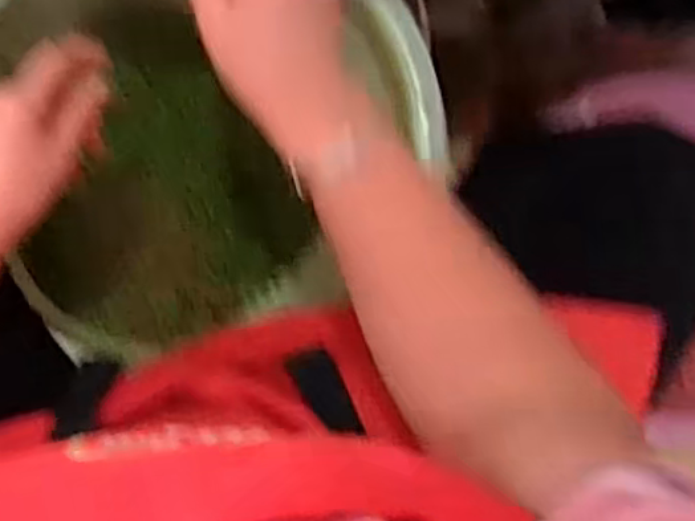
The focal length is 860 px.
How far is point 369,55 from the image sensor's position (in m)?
0.68

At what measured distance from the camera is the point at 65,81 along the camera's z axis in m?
0.46

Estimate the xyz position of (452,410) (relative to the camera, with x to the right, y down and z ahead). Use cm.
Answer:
(4.9, 7.4, 44.6)

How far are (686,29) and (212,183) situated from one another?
547mm

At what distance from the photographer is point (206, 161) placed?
746 millimetres

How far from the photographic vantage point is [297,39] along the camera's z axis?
0.42 m

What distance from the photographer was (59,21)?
2.277 ft

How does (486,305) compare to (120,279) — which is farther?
(120,279)

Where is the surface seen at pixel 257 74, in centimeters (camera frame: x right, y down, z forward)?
(-4.6, -9.3, 43.4)

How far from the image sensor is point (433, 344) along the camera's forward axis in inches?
17.53

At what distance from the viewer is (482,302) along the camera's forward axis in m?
0.43

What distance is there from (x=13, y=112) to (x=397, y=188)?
8.07 inches

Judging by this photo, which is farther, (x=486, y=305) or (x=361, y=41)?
(x=361, y=41)

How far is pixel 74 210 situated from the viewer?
681 mm

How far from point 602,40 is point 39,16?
64.7 centimetres

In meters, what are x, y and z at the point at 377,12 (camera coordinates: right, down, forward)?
(0.019, -0.189, 0.678)

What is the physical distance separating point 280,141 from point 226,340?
203 mm

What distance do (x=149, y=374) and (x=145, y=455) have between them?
20.4cm

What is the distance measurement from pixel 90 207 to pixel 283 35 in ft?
1.06

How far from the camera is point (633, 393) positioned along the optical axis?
53.6cm
